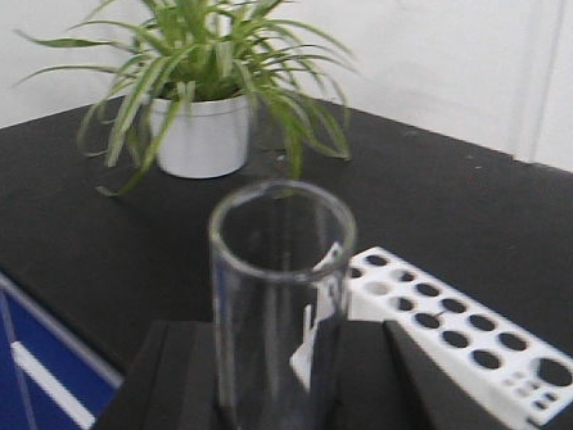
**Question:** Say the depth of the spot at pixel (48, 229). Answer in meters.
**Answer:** 0.817 meters.

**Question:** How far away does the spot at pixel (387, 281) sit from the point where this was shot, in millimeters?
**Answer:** 569 millimeters.

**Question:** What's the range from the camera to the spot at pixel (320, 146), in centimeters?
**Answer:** 103.8 centimeters.

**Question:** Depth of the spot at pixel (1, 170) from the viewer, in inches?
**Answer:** 38.1 inches.

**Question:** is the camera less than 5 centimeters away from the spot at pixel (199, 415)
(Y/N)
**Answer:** N.

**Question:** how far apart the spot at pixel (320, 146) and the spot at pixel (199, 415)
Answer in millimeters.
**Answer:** 960 millimeters.

